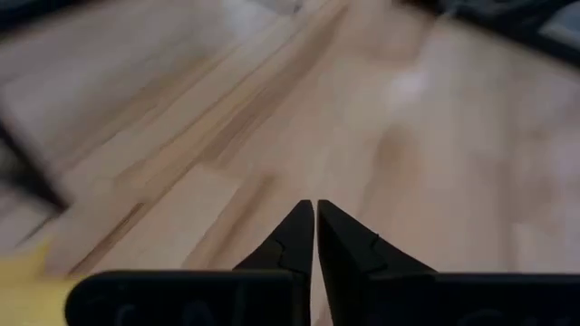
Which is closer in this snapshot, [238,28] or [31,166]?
[31,166]

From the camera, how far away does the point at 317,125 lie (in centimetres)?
29.9

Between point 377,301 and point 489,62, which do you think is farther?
point 489,62

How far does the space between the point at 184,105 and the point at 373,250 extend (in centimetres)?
25.7

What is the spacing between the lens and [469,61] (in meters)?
0.453

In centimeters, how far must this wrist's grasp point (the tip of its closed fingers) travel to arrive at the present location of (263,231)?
11.5

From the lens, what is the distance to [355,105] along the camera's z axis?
331mm

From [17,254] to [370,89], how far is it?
0.349 m

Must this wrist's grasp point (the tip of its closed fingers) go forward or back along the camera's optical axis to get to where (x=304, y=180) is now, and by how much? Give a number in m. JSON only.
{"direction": "forward", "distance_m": 0.143}

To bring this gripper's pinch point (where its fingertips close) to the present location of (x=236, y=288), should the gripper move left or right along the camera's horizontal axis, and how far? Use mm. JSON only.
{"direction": "left", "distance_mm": 17}

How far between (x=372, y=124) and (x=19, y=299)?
0.302 m

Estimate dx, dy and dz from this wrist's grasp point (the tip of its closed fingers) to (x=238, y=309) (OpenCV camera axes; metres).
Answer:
(-0.017, -0.002, -0.074)

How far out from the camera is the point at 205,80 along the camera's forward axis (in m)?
0.308

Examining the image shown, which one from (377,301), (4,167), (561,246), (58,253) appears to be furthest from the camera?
(561,246)

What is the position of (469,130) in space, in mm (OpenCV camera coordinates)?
(209, -41, 343)

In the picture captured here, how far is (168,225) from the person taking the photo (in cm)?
20.5

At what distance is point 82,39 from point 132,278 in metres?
0.375

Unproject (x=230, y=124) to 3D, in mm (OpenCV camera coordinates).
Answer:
(-58, -39, 276)

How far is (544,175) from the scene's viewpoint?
1.044ft

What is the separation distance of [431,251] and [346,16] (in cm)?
38.3

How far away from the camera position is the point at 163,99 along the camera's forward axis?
0.918ft

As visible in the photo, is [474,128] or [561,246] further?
[474,128]

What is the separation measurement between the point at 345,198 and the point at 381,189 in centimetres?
3.8

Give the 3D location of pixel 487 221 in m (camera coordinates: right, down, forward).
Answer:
(0.177, 0.051, 0.264)

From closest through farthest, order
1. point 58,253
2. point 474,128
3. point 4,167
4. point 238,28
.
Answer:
point 58,253
point 4,167
point 474,128
point 238,28

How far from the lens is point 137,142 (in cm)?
24.3

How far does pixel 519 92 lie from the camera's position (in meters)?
0.420
